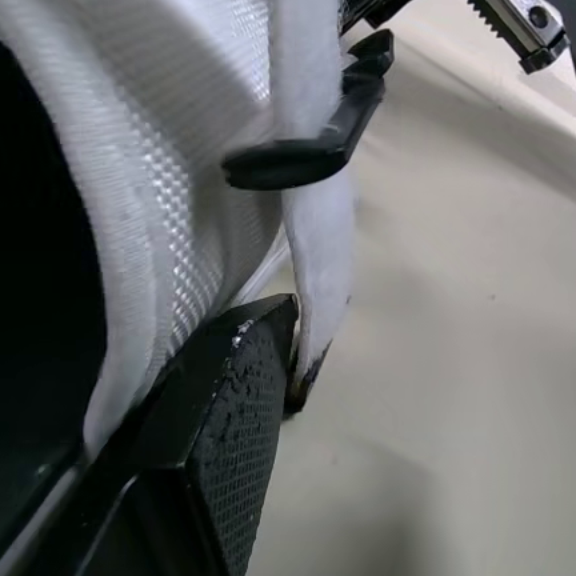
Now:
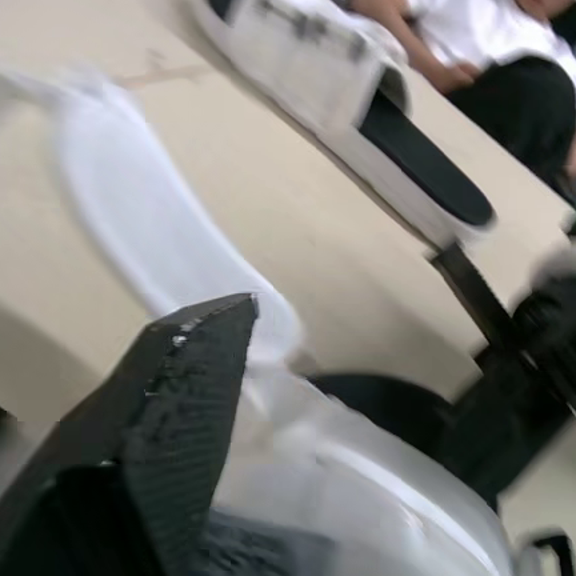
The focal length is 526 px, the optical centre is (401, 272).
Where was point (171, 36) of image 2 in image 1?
out of view
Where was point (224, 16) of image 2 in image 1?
out of view
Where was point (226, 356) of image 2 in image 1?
on the gripper
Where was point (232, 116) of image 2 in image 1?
out of view
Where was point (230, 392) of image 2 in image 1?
on the gripper
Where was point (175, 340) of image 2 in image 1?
on the gripper
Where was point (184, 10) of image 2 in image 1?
out of view
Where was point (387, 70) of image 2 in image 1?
out of view
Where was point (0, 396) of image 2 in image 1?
out of view
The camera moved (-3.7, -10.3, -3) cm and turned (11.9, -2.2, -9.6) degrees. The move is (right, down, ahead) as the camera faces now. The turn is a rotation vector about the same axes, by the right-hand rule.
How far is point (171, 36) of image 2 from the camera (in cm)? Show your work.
Same point in image 1: out of view, so can't triangulate
Depth by eye: about 31.6 cm
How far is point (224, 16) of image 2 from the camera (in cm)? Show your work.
Same point in image 1: out of view, so can't triangulate
Depth by eye: about 33.0 cm
